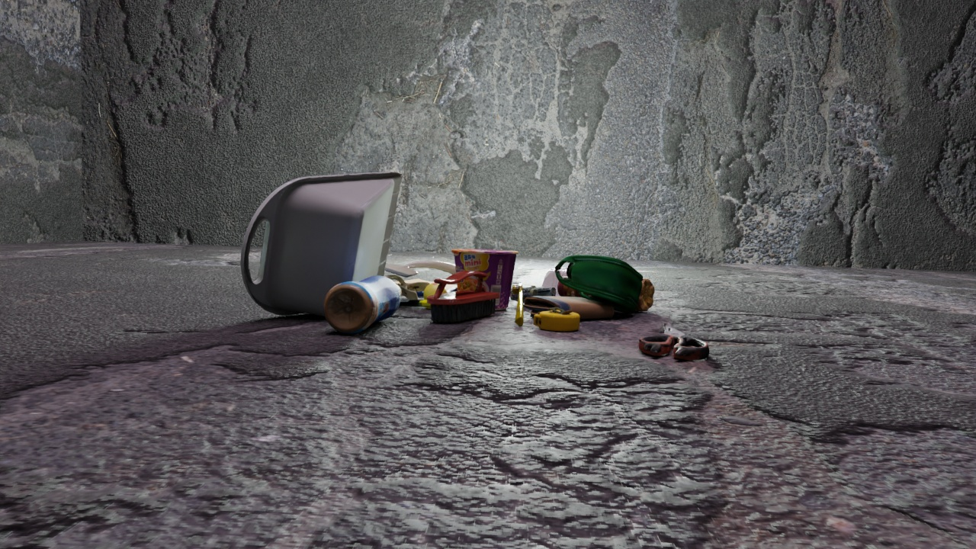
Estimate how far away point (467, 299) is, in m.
1.003
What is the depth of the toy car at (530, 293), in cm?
125.6
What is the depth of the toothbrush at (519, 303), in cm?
106.7
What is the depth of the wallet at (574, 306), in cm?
108.7
